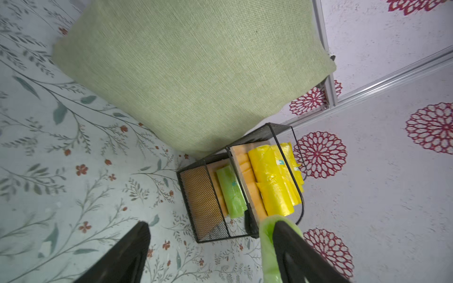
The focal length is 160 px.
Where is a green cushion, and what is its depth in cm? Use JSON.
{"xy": [202, 66], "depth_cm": 23.2}
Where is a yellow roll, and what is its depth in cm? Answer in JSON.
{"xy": [271, 186], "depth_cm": 30.8}
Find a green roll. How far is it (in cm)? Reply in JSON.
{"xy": [233, 197], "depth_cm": 44.7}
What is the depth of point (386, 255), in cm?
50.5
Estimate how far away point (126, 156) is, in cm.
30.5
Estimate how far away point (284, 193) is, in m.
0.306
